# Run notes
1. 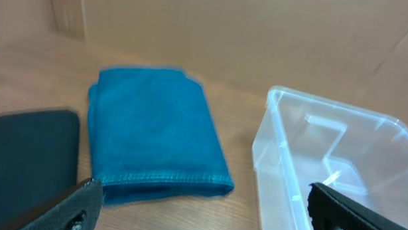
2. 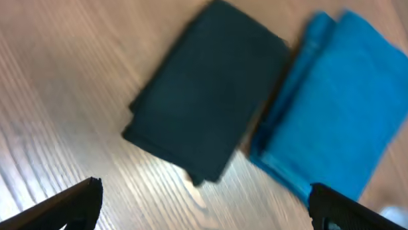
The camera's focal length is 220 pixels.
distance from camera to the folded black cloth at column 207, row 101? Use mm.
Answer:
285 mm.
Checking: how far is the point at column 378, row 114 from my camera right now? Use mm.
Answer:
341 mm.
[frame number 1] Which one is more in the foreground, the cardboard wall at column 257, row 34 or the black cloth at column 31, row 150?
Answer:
The black cloth.
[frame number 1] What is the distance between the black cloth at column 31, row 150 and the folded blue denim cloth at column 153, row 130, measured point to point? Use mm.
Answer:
171 mm.
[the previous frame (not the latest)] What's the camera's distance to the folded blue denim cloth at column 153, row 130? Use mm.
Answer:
357 mm.
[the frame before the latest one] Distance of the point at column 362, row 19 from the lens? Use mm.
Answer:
508 mm.
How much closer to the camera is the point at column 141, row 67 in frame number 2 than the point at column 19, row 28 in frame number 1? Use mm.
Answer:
274 mm.
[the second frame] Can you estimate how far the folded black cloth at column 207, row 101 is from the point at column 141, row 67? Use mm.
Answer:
105 mm.
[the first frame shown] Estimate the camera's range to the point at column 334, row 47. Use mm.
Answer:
555 mm.
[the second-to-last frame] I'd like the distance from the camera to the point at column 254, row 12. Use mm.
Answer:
538 mm.
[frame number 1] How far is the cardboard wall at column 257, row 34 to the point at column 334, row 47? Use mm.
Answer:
203 mm.
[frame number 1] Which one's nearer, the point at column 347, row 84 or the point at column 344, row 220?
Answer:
The point at column 344, row 220.
